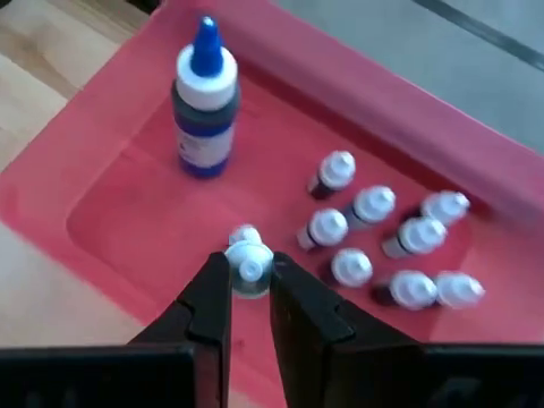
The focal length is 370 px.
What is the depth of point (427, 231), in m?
0.199
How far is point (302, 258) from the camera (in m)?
0.236
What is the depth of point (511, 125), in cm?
104.7
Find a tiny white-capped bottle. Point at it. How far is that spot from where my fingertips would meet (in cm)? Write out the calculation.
Where the fingertips would meet: at (253, 268), depth ≈ 10.9 cm
Tiny white-capped bottle: at (322, 232), depth ≈ 20.4 cm
Forward = object depth - fingertip depth = 20.4 - 10.9 = 9.5 cm
Right of the fingertips ≈ 4.8 cm
Down from the fingertips ≈ -0.3 cm
Total distance = √(forward² + right² + down²) = √(9.5² + 4.8² + (-0.3)²) = 10.6 cm
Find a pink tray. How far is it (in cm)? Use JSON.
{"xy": [99, 197], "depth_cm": 24.1}
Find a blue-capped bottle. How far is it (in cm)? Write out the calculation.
Pixel: (204, 92)
Edges: (172, 97), (239, 97)
Size in the image = 239 - 172 = 67 px
Actual size ≈ 3.2 cm
Depth = focal length × actual size / size in the image = 370 × 3.2 / 67 = 17.7 cm
